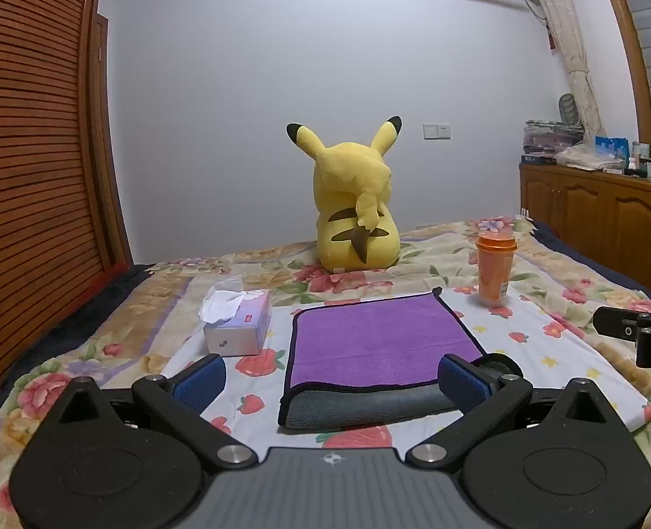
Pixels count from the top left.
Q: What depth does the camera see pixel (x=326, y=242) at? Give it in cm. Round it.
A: around 90 cm
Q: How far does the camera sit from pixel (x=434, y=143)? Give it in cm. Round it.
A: around 179 cm
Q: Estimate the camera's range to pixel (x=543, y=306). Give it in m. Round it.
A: around 0.57 m
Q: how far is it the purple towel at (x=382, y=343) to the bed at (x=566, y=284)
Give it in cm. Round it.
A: around 54 cm
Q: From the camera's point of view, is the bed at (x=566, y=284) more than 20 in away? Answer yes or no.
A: yes
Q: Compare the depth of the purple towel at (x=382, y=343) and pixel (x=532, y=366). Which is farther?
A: the purple towel at (x=382, y=343)
